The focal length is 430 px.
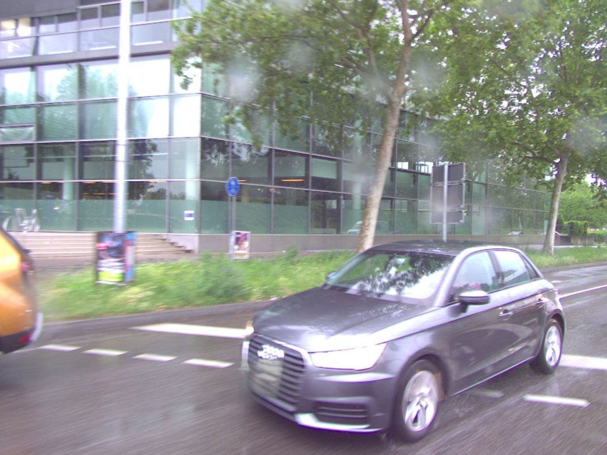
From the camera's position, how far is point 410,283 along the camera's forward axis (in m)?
5.17

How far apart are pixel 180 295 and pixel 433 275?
4.49 meters

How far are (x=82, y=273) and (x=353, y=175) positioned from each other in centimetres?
2936

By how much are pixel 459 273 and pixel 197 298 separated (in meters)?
5.18

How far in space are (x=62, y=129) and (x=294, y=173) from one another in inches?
912

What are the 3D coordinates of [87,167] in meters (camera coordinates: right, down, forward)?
(-21.05, -5.61, 41.13)

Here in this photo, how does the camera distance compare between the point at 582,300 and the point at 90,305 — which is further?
the point at 582,300

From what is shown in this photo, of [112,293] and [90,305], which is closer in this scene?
[90,305]

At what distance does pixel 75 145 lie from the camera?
69.5 ft

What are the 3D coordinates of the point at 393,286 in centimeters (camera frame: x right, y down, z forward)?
(108, 69, 517)

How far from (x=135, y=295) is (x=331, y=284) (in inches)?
164

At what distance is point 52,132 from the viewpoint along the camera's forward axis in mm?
38350

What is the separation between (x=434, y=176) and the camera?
17377mm

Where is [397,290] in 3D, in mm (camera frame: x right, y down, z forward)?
(1156, 749, 5322)

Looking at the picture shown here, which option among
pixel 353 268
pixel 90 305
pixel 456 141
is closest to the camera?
pixel 353 268

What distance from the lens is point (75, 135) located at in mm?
21168

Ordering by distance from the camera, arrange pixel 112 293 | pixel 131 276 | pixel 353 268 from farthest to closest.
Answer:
pixel 131 276 > pixel 112 293 > pixel 353 268

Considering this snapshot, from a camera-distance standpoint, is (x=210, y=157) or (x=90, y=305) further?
(x=210, y=157)

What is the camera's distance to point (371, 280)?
16.5ft

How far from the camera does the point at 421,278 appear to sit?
5089mm

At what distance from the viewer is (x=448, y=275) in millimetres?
3844

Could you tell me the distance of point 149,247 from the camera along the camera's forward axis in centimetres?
1867

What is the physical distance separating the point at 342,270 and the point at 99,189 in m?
50.9
